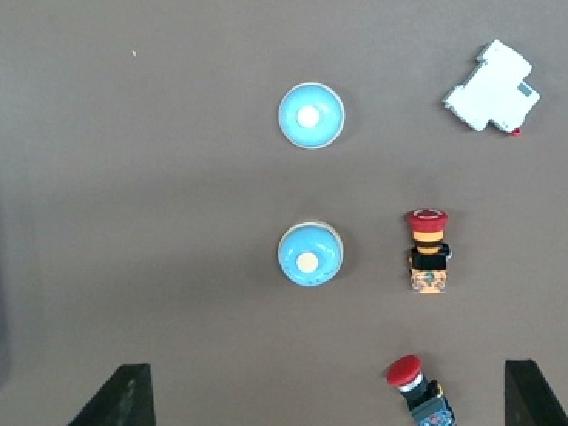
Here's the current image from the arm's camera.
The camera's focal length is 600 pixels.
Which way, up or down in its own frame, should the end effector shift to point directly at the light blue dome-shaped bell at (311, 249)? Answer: Down.
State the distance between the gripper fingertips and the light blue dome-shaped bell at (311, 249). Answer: 40.5 cm.
